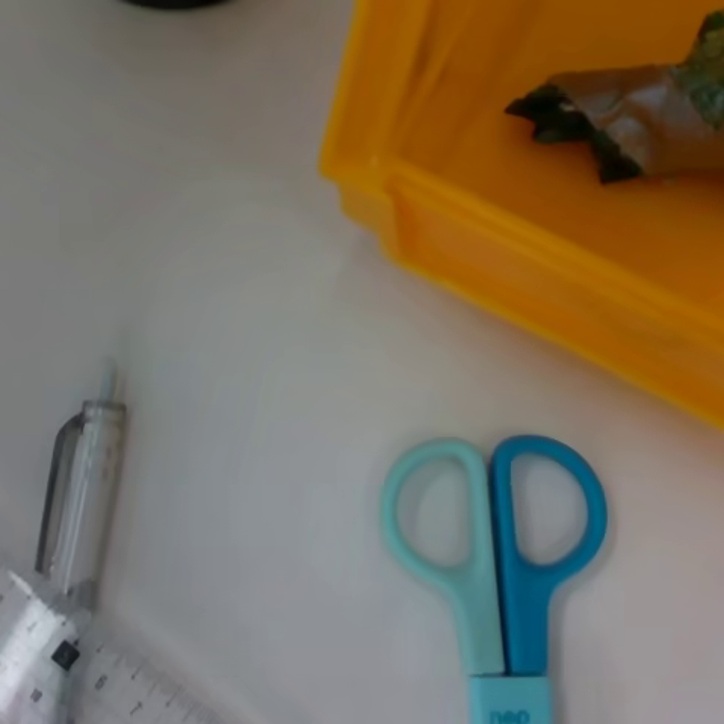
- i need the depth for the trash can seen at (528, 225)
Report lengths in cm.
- about 17.6 cm
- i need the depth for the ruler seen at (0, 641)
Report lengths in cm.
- about 21.7 cm
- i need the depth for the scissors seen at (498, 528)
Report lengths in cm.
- about 21.8 cm
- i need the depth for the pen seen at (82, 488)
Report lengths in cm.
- about 22.4 cm
